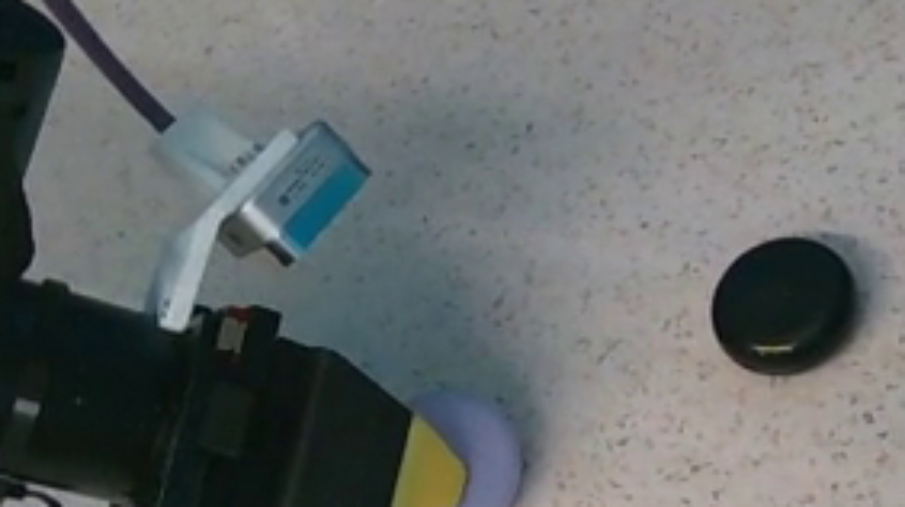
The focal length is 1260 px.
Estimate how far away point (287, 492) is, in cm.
35.5
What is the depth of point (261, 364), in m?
0.35
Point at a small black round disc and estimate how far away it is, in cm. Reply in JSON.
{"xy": [784, 303], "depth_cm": 41.2}
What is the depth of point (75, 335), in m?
0.33
